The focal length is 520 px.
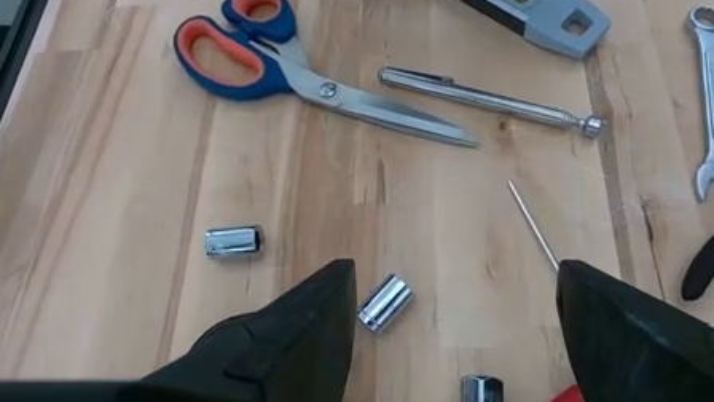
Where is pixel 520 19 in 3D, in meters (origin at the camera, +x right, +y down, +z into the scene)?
(0.097, -0.107, 0.294)

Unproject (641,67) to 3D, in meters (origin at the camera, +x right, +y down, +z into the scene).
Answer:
(0.166, -0.078, 0.282)

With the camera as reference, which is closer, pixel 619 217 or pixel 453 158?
pixel 619 217

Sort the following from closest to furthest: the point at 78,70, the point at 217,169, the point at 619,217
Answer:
the point at 619,217
the point at 217,169
the point at 78,70

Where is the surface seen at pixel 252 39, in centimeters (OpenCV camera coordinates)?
(-6.5, -10.2, 33.0)

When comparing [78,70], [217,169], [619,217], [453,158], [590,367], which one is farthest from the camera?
[78,70]

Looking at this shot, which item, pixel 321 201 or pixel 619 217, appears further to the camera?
pixel 321 201

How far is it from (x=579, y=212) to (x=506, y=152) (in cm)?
5.1

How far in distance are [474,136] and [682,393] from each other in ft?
0.748

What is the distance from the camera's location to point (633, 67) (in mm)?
283

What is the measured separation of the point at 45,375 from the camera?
0.270 meters

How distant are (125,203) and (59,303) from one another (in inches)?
2.38

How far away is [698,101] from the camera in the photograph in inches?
10.52

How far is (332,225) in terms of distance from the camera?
27.6cm

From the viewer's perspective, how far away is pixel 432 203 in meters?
0.271

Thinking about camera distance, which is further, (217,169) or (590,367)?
(217,169)

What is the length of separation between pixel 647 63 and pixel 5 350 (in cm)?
37.9

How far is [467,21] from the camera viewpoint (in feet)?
1.038

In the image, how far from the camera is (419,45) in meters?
0.315

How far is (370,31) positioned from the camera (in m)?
0.326

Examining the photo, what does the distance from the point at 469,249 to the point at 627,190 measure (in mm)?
89

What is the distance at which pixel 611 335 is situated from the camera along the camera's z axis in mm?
79
